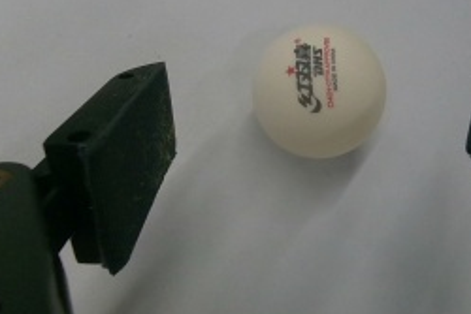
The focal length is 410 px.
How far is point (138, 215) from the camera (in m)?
0.086
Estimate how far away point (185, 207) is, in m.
0.121
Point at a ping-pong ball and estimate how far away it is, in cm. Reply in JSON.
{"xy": [319, 89], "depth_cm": 10.4}
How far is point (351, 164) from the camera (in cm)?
13.6
